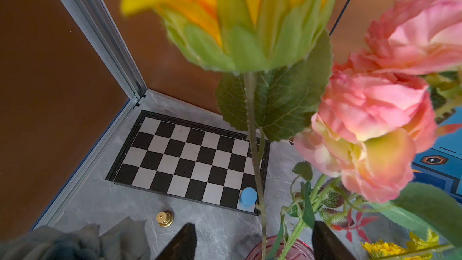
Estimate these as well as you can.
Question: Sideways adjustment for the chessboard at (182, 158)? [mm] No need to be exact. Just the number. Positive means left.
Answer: +159

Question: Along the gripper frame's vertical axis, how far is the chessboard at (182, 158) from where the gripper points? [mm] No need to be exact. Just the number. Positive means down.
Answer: +155

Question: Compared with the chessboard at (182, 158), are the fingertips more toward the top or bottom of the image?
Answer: bottom

